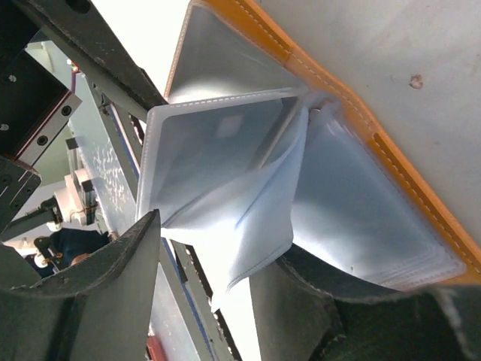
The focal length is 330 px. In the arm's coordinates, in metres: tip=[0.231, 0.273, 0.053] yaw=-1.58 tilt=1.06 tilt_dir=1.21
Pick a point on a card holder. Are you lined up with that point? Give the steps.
Card holder: at (239, 14)
Where the gripper would land if lowered straight down: (206, 215)
Error right in the image ≈ -0.014 m (measured parallel to the ground, though from here the point appears right of the landing spot)
Error up in the image ≈ 0.081 m
Image right, in the arm's axes = (cos(yaw), sin(yaw)) = (cos(-1.58), sin(-1.58)) = (-0.009, -1.000)
Image up, in the arm's axes = (-sin(yaw), cos(yaw)) = (1.000, -0.009)
Move = error right · image right + error up · image up = -0.014 · (-0.009, -1.000) + 0.081 · (1.000, -0.009) = (0.081, 0.013) m
Goal = tip + move = (0.231, 0.273) + (0.081, 0.013) = (0.312, 0.286) m
Distance to move = √(0.081² + 0.013²) = 0.082 m
Lined up (within 0.02 m)? 0.082 ≥ 0.02, so no
